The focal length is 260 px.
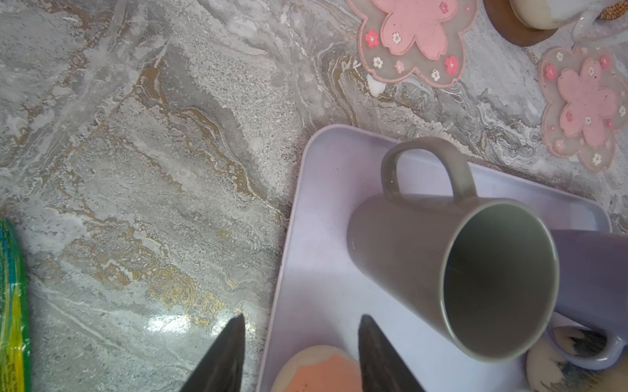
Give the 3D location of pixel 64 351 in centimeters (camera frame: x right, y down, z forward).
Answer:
(-18.1, 10.5, 18.4)

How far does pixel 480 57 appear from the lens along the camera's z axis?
0.921 feet

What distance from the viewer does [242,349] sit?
91mm

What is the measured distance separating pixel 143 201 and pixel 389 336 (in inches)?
9.61

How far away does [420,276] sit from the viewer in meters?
0.144

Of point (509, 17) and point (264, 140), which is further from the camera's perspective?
point (509, 17)

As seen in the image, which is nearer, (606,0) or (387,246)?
(387,246)

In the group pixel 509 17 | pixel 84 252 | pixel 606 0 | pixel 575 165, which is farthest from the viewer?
pixel 575 165

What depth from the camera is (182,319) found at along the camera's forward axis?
20.6 centimetres

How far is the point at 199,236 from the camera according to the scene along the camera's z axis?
20.7 centimetres

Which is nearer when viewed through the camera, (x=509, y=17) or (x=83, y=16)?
(x=83, y=16)

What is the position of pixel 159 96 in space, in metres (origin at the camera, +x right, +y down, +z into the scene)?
(-0.122, -0.074, 0.194)

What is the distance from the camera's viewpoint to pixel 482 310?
172mm

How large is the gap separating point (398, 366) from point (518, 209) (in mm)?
123

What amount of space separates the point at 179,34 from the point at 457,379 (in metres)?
0.400

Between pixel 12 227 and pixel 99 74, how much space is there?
11.5 centimetres

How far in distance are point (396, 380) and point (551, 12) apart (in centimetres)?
35.1

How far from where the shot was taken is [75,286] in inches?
7.26

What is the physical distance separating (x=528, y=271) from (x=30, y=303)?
0.330 meters

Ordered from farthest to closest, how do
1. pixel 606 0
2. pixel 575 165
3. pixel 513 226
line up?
pixel 575 165 → pixel 606 0 → pixel 513 226

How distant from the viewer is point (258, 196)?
21.9 centimetres

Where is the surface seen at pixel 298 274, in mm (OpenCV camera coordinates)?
(-14, 63, 228)

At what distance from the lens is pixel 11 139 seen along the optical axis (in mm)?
169
